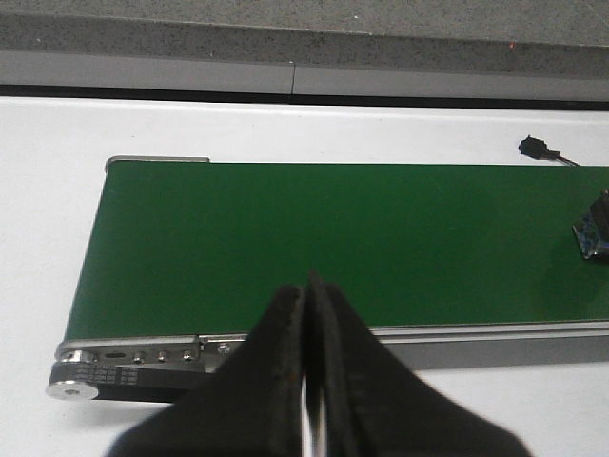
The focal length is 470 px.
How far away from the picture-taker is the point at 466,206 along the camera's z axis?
381 mm

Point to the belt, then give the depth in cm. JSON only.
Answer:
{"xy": [332, 237], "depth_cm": 34.6}

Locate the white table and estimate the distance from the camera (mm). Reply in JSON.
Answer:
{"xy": [37, 237], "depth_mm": 393}

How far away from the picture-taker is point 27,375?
324mm

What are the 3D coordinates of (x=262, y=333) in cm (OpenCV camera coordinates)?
(-0.8, 2.3, 8.6)

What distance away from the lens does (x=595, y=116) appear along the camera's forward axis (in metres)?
0.599

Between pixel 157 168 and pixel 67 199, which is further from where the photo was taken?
pixel 67 199

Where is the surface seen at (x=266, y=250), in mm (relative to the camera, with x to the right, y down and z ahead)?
(-27, 29, 332)

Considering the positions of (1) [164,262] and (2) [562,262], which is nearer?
(1) [164,262]

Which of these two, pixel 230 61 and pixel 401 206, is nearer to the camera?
pixel 401 206

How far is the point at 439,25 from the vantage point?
0.516 metres

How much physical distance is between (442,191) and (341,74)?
212 millimetres

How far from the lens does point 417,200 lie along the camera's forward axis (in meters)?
0.380

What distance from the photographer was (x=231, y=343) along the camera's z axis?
0.286m

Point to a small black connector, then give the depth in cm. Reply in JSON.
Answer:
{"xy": [539, 148], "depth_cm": 53.5}

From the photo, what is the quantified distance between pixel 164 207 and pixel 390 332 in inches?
7.24

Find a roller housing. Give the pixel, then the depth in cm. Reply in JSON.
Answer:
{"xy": [123, 372], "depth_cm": 27.4}

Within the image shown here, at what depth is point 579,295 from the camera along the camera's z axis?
1.098 ft

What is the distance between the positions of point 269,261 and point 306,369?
0.223 metres

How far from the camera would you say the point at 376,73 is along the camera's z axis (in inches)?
21.03

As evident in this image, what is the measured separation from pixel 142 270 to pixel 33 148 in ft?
0.784
